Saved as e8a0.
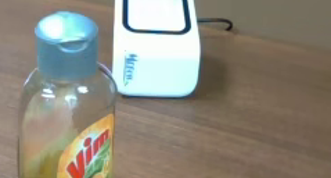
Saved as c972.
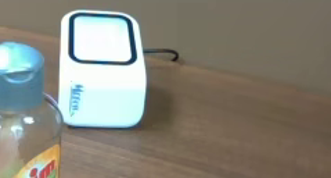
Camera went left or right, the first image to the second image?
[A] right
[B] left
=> A
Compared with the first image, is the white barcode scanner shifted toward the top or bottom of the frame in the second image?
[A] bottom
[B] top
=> A
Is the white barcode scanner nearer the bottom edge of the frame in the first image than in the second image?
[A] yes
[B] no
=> B
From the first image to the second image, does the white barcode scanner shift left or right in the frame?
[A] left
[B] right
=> A
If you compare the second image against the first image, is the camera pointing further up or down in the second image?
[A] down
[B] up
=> B
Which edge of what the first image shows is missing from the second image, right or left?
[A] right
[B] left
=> B
